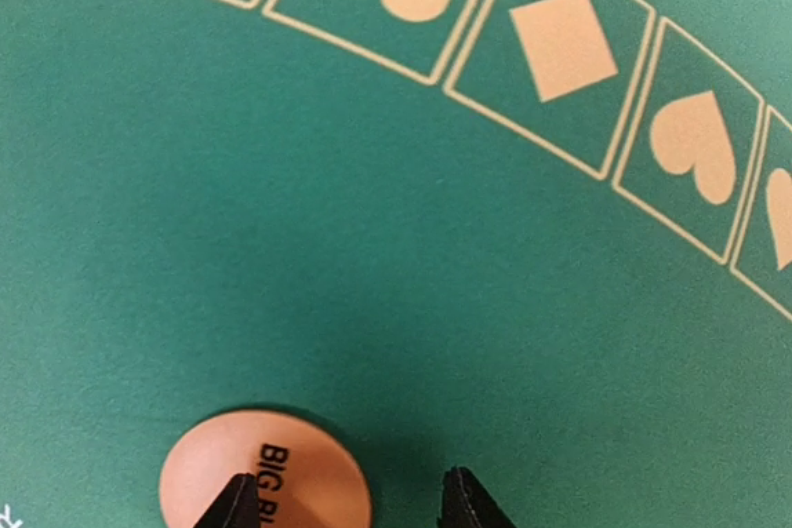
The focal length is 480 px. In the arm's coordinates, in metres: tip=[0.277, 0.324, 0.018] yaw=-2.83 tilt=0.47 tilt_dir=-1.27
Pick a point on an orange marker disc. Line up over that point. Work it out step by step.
Orange marker disc: at (313, 492)
Where the gripper would land: (352, 493)
Error right in the picture ≈ -0.009 m
Error up in the picture ≈ 0.000 m
Picture right, in the arm's axes = (cos(yaw), sin(yaw)) = (cos(-2.83), sin(-2.83)) = (-0.952, -0.307)
Picture up, in the arm's axes = (-sin(yaw), cos(yaw)) = (0.307, -0.952)
Move = error right × picture right + error up × picture up = -0.009 × (-0.952, -0.307) + 0.000 × (0.307, -0.952) = (0.009, 0.003) m
Goal = tip + move = (0.277, 0.324) + (0.009, 0.003) = (0.286, 0.327) m
Distance to move = √(0.009² + 0.003²) = 0.009 m
Lined up already (within 0.02 m)? 0.009 < 0.02, so yes
